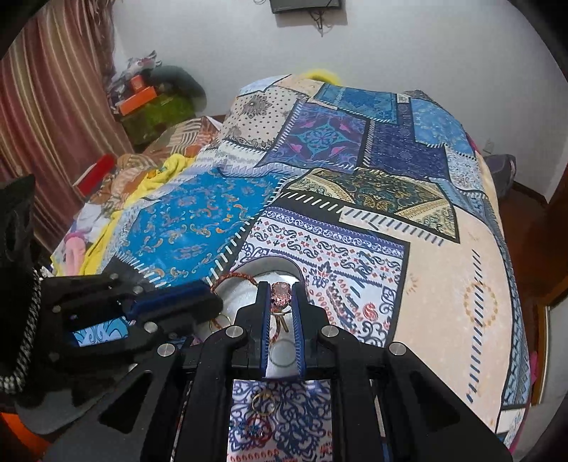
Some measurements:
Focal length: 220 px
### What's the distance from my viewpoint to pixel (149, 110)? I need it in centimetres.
roughly 113.3 cm

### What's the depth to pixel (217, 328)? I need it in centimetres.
roughly 15.4 cm

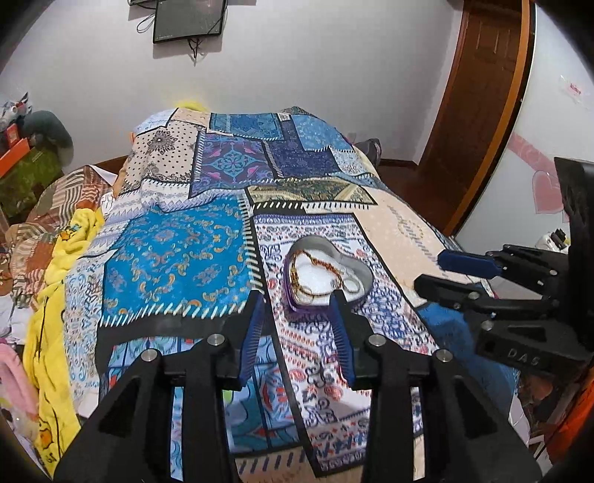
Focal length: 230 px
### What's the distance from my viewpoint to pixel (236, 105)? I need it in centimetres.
roughly 122.0 cm

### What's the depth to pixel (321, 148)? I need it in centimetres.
roughly 69.3 cm

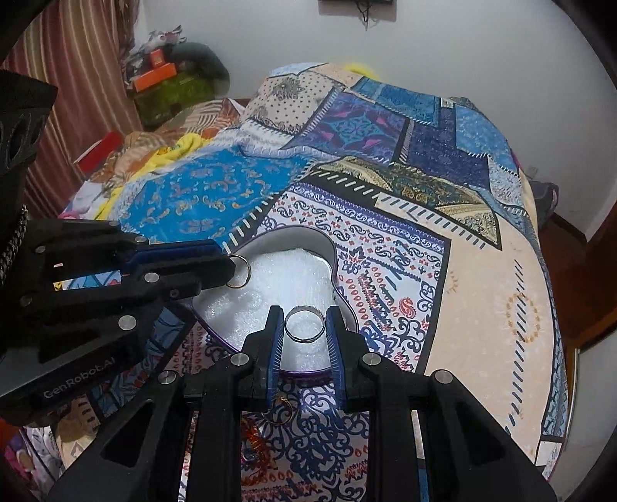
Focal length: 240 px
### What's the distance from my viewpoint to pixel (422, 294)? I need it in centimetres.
roughly 17.1 cm

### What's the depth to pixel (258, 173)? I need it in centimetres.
roughly 28.6 cm

